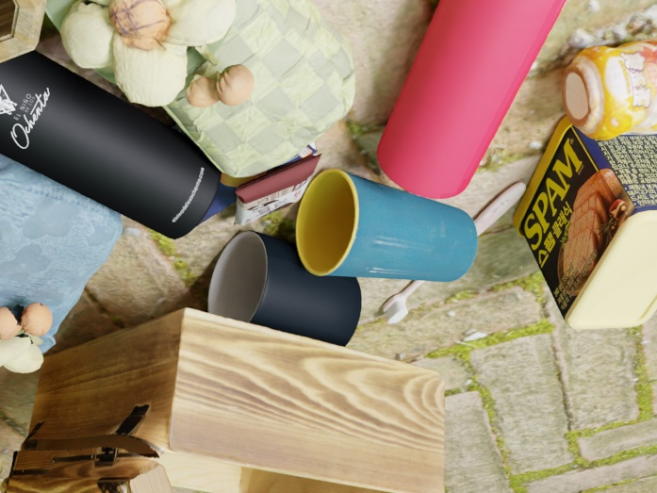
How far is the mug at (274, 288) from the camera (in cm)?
69.3
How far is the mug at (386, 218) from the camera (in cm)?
65.0
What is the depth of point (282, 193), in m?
0.575
